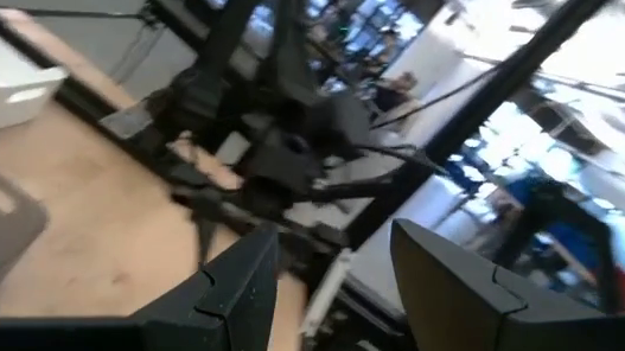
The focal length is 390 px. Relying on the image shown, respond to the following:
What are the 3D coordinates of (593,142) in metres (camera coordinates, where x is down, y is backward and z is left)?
(-0.373, -4.461, -3.189)

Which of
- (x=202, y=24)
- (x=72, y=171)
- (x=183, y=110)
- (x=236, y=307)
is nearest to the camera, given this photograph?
(x=236, y=307)

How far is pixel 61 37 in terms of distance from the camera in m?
2.420

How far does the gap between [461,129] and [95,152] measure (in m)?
0.551

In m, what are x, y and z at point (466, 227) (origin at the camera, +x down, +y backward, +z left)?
(0.639, -4.868, -1.908)

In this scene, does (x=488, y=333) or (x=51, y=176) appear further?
(x=51, y=176)

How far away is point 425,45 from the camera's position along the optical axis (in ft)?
14.985

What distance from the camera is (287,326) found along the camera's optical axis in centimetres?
57.4

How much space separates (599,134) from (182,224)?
5.187m

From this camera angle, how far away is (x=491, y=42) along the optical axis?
14.688 feet

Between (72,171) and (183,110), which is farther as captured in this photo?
(183,110)

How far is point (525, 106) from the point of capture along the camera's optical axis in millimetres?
4564

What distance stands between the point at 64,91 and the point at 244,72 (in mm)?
341

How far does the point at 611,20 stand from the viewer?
11.422 ft

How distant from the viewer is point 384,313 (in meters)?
0.759

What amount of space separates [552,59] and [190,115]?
0.533m

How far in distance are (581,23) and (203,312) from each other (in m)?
0.628

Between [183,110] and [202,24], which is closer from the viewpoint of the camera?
[183,110]

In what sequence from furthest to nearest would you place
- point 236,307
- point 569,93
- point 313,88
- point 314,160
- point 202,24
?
point 569,93, point 202,24, point 313,88, point 314,160, point 236,307

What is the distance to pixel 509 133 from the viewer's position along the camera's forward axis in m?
4.657

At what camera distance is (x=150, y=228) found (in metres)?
0.529

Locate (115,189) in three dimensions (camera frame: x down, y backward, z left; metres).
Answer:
(0.020, -0.538, 0.283)

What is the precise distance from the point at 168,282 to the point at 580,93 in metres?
4.967
